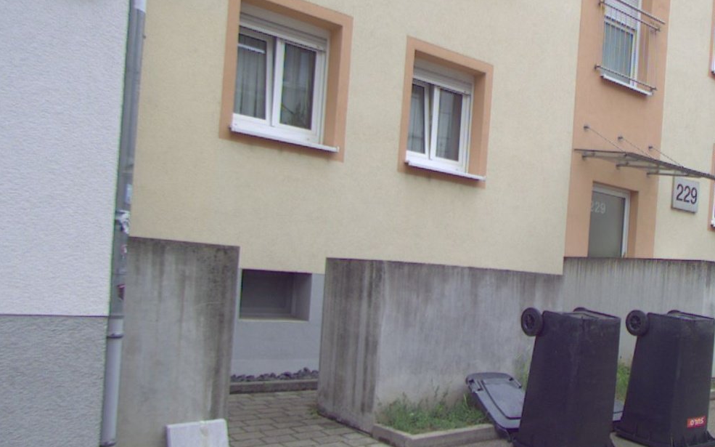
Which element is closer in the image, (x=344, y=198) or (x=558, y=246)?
(x=344, y=198)

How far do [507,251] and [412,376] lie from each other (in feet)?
13.6

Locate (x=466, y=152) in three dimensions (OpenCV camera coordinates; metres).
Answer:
(1.40, -0.88, 9.22)

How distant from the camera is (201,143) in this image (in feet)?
23.3

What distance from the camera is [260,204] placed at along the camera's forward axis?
24.3 feet

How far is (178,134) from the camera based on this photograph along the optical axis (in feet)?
22.9

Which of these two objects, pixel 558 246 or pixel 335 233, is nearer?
pixel 335 233

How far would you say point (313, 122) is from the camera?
8076 mm

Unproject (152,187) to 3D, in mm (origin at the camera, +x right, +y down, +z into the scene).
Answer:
(-1827, -299, 6862)

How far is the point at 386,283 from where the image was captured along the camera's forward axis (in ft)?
17.5

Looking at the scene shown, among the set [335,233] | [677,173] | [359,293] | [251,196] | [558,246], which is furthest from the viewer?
[677,173]

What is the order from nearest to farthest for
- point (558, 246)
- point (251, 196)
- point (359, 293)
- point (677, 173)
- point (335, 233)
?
point (359, 293) → point (251, 196) → point (335, 233) → point (558, 246) → point (677, 173)

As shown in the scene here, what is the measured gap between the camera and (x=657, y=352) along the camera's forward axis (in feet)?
17.4

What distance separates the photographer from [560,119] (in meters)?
9.79

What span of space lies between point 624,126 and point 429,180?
3848 mm

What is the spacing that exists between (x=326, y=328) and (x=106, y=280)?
2538 millimetres

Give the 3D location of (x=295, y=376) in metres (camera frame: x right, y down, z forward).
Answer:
(-0.62, 1.47, 7.30)

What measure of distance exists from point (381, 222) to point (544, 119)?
2.98 m

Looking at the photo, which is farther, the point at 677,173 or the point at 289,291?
the point at 677,173

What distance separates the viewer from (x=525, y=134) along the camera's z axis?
939cm

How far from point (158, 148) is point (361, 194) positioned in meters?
2.20

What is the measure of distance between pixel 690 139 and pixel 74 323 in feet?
35.2

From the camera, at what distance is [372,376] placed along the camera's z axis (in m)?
5.35
